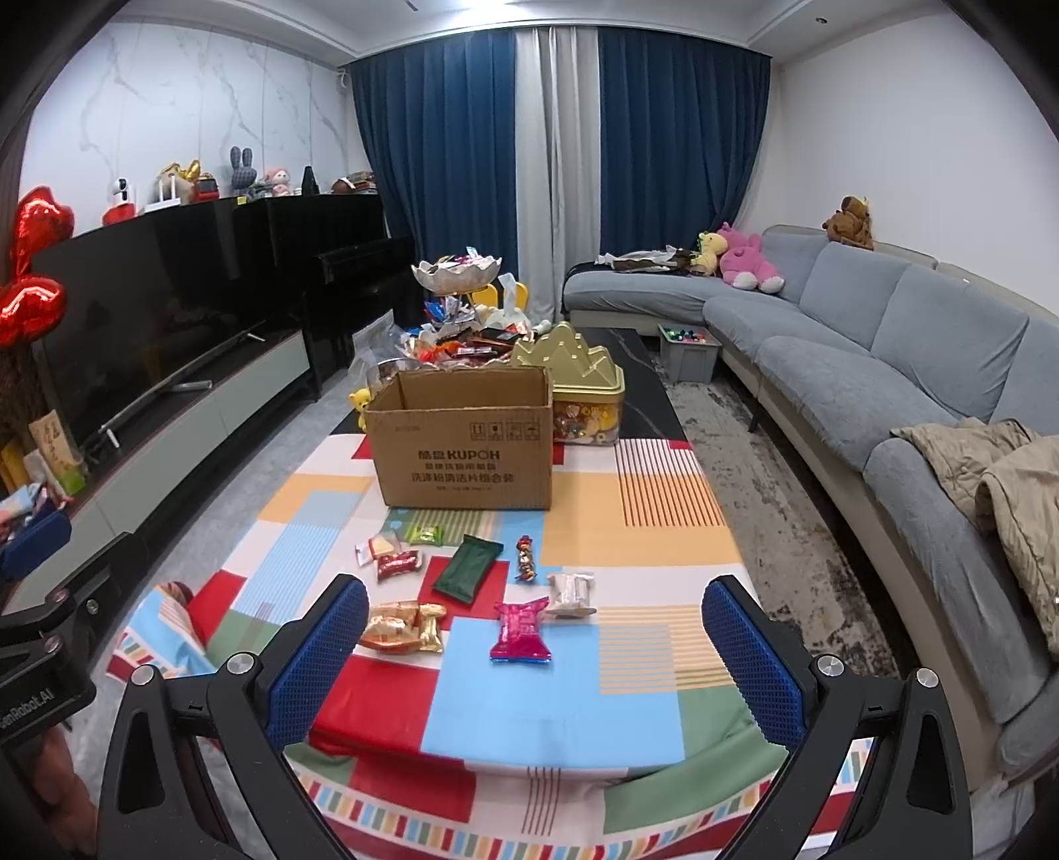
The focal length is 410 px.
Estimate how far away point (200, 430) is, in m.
1.109
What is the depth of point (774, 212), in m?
2.257
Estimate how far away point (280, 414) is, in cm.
176.5
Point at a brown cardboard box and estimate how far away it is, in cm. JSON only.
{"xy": [454, 437], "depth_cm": 48.5}
